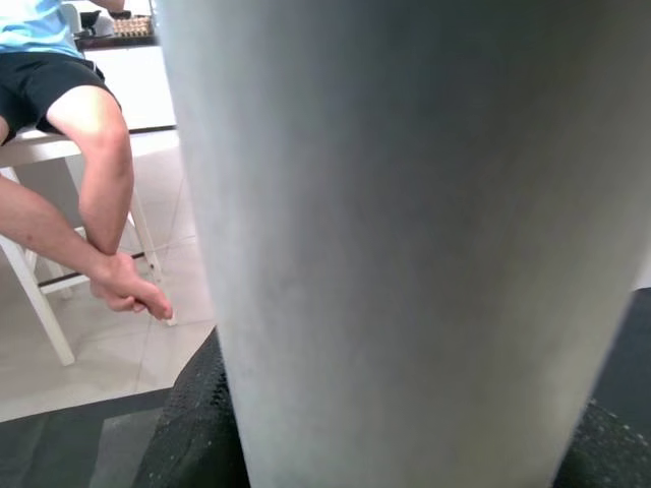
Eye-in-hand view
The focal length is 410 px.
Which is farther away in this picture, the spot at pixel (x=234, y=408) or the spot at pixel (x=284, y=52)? In terms of distance to the camera, between the spot at pixel (x=234, y=408) and the spot at pixel (x=284, y=52) the larger belongs to the spot at pixel (x=234, y=408).
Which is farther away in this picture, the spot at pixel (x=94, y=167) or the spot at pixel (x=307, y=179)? In terms of distance to the camera, between the spot at pixel (x=94, y=167) and the spot at pixel (x=307, y=179) the larger belongs to the spot at pixel (x=94, y=167).
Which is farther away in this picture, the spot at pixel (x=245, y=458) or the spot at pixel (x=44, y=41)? In terms of distance to the camera, between the spot at pixel (x=245, y=458) and the spot at pixel (x=44, y=41) the larger belongs to the spot at pixel (x=44, y=41).
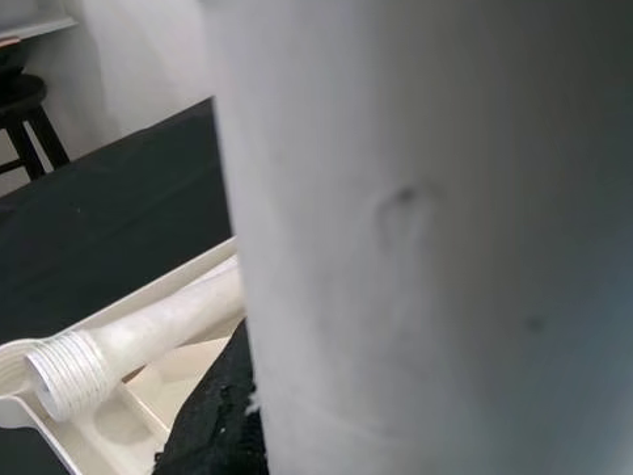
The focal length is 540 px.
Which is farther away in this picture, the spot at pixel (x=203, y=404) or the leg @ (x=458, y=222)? In terms of distance to the camera, between the spot at pixel (x=203, y=404) and the leg @ (x=458, y=222) the larger belongs to the spot at pixel (x=203, y=404).
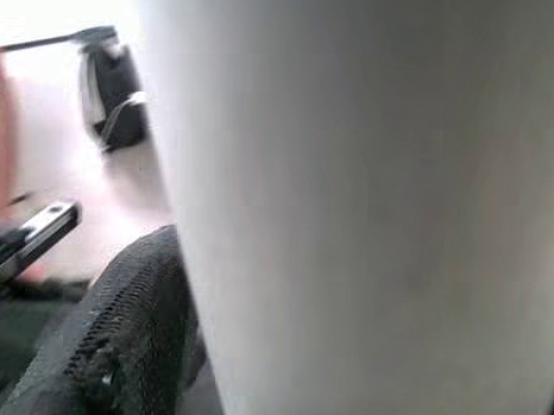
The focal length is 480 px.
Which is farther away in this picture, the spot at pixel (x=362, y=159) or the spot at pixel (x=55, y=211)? In terms of distance to the camera, between the spot at pixel (x=362, y=159) and the spot at pixel (x=55, y=211) the larger belongs to the spot at pixel (x=55, y=211).
